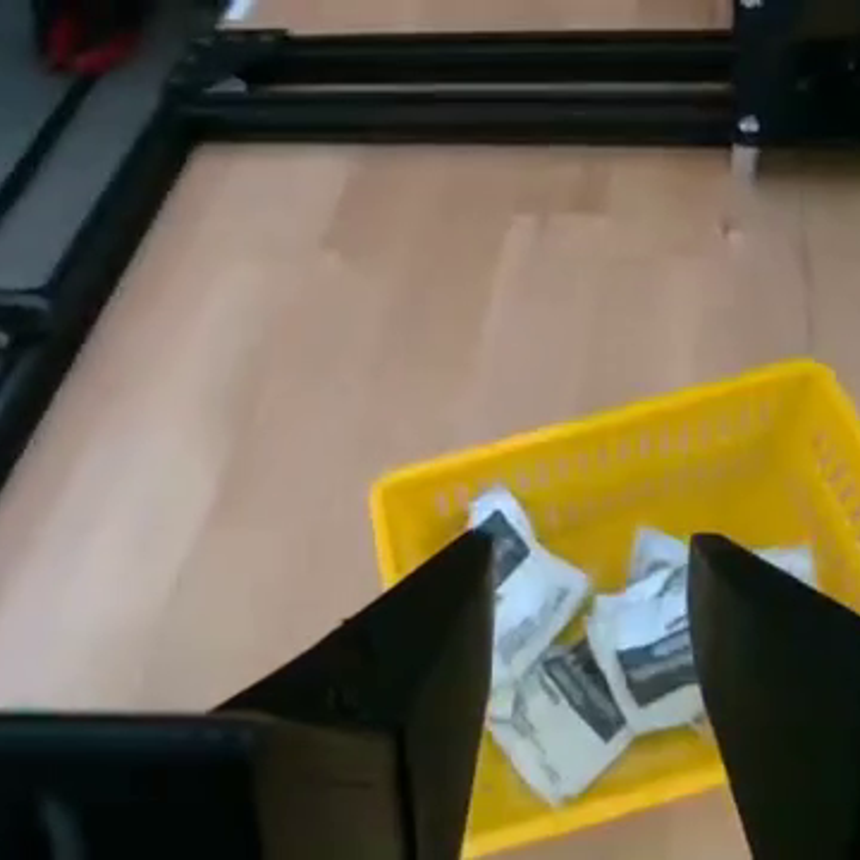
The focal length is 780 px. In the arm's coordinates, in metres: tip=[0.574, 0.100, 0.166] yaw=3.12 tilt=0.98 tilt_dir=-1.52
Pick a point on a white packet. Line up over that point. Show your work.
White packet: at (562, 732)
Spot straight below the gripper: (611, 802)
Error right in the picture ~ -0.014 m
Error up in the picture ~ 0.021 m
Picture right, in the arm's axes = (cos(yaw), sin(yaw)) = (cos(3.12), sin(3.12)) = (-1.000, 0.022)
Picture up, in the arm's axes = (-sin(yaw), cos(yaw)) = (-0.022, -1.000)
Move = error right * picture right + error up * picture up = -0.014 * (-1.000, 0.022) + 0.021 * (-0.022, -1.000) = (0.014, -0.021) m
Goal = tip + move = (0.574, 0.100) + (0.014, -0.021) = (0.588, 0.079) m
Length of the move = sqrt(0.014**2 + (-0.021)**2) = 0.025 m
Already lined up (within 0.02 m)? 0.025 >= 0.02, so no
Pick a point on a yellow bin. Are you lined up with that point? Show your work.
Yellow bin: at (741, 457)
Spot straight below the gripper: (611, 802)
Error right in the picture ~ 0.054 m
Error up in the picture ~ 0.106 m
Picture right, in the arm's axes = (cos(yaw), sin(yaw)) = (cos(3.12), sin(3.12)) = (-1.000, 0.022)
Picture up, in the arm's axes = (-sin(yaw), cos(yaw)) = (-0.022, -1.000)
Move = error right * picture right + error up * picture up = 0.054 * (-1.000, 0.022) + 0.106 * (-0.022, -1.000) = (-0.056, -0.105) m
Goal = tip + move = (0.574, 0.100) + (-0.056, -0.105) = (0.518, -0.005) m
Length of the move = sqrt((-0.056)**2 + (-0.105)**2) = 0.119 m
Lined up (within 0.02 m)? 0.119 >= 0.02, so no
